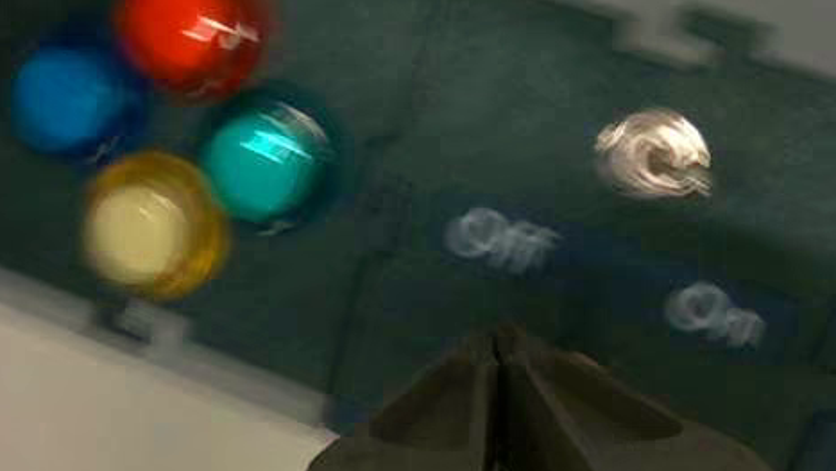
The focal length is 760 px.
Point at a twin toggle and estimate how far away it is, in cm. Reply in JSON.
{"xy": [654, 149], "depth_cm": 14.9}
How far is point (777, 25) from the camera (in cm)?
14.0
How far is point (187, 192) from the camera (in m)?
0.17
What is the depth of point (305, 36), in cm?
15.9
